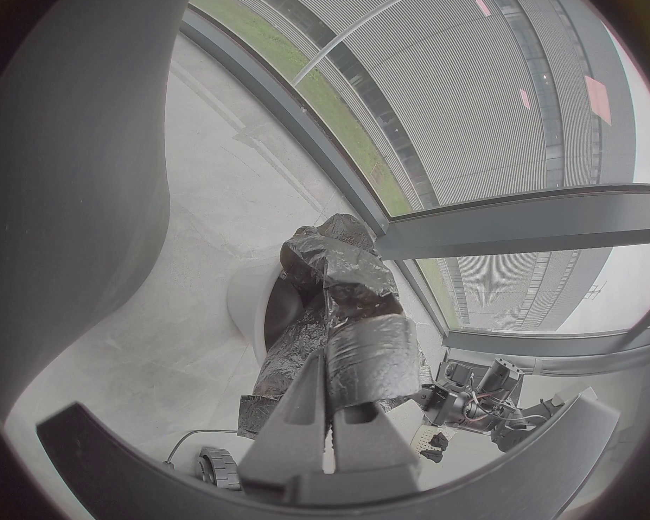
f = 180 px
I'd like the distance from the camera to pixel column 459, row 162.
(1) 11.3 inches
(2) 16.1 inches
(2) 16.1 inches

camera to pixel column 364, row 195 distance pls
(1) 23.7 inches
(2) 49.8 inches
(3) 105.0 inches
(1) 23.7 inches

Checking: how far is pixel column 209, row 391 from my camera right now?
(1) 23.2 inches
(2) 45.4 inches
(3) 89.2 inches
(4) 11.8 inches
(4) 11.8 inches

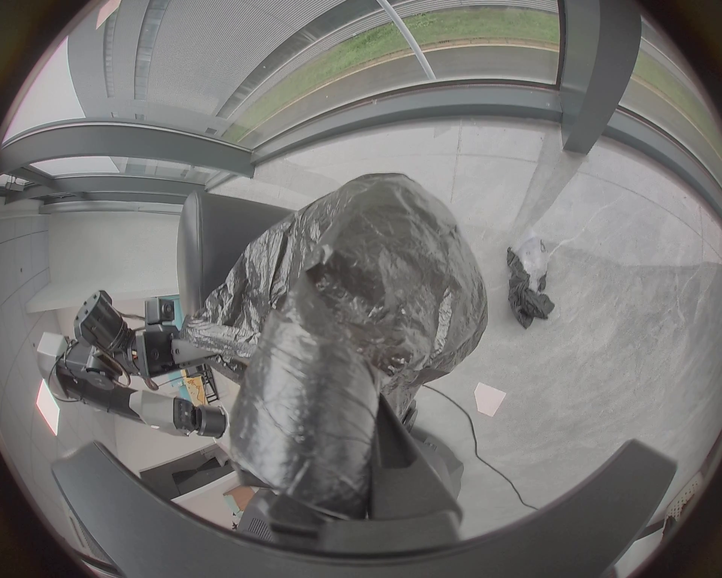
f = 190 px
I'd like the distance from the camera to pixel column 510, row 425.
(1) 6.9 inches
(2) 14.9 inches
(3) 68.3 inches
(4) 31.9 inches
(2) 14.9 inches

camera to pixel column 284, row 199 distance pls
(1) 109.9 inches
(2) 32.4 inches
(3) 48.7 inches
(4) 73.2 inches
(2) 32.4 inches

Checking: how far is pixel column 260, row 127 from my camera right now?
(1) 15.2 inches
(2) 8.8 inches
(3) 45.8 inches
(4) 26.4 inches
(4) 26.4 inches

